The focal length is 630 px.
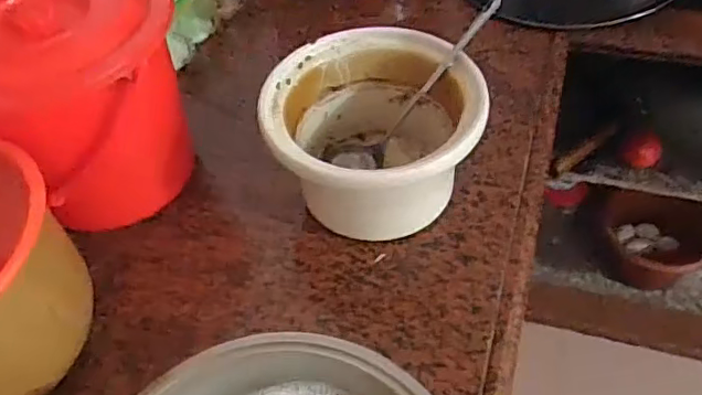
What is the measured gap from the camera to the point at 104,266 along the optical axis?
0.624m

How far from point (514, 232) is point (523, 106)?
174mm

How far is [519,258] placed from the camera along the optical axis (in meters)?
0.600

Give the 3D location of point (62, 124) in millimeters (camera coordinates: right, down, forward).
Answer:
(-253, -64, 552)

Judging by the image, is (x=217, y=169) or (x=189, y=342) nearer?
(x=189, y=342)

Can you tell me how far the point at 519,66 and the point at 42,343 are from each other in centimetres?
57.4

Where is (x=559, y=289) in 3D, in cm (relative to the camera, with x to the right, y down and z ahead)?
(43.8, 19.4, 132.7)

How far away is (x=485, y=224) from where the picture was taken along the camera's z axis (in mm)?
625

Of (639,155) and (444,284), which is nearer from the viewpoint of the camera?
(444,284)

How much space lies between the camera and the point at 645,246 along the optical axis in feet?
4.199

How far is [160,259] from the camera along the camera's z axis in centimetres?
62.8

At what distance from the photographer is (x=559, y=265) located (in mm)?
1354

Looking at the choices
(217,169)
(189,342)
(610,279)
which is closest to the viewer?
(189,342)

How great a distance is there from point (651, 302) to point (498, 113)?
2.524ft

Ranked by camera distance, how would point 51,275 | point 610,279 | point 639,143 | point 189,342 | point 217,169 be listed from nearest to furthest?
1. point 51,275
2. point 189,342
3. point 217,169
4. point 639,143
5. point 610,279

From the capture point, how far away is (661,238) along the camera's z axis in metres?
1.259

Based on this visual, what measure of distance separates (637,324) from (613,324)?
46mm

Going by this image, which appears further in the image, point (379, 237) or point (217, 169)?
point (217, 169)

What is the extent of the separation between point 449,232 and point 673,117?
2.181 feet

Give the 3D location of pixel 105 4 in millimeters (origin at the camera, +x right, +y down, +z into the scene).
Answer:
(-213, -167, 548)

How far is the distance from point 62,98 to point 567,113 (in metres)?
0.926

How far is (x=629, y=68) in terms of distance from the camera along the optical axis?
1.094 m

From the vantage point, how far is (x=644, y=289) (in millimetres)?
1281
